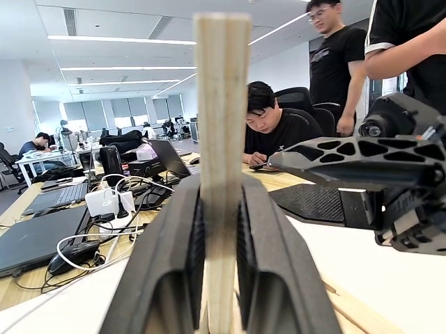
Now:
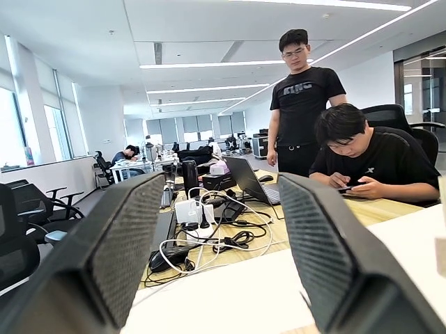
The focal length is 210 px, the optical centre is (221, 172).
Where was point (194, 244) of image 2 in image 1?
[107, 237]
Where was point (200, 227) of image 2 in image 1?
[117, 217]
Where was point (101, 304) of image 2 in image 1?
on the gripper
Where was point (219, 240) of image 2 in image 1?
[137, 227]
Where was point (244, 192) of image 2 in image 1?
[173, 176]
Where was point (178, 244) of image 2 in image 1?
[88, 239]
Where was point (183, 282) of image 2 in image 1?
[87, 280]
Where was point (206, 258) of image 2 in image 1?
[122, 249]
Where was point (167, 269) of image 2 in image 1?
[71, 269]
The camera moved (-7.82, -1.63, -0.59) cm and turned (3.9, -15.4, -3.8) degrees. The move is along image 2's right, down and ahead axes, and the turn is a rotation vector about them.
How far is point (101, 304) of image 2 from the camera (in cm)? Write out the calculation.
Match in image 1: it moves with the camera, so can't triangulate
Depth by eye ~ 5.7 cm
